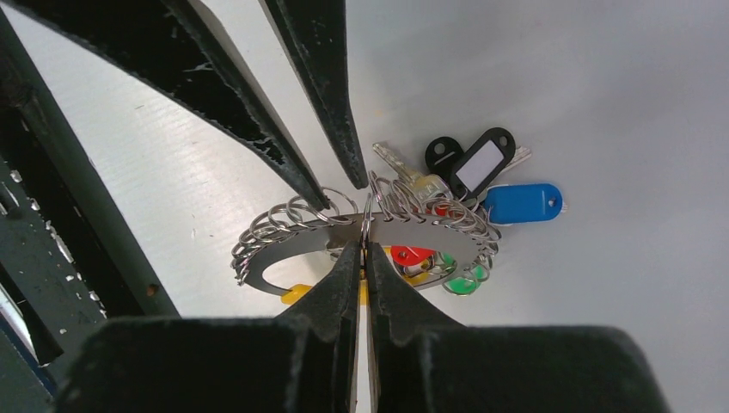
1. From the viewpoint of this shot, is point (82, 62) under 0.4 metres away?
Yes.
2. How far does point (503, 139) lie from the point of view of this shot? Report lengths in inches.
8.3 inches.
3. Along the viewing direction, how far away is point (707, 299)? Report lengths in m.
0.244 metres.
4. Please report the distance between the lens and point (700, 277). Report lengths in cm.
24.0 centimetres.
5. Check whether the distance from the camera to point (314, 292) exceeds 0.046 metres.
Yes.
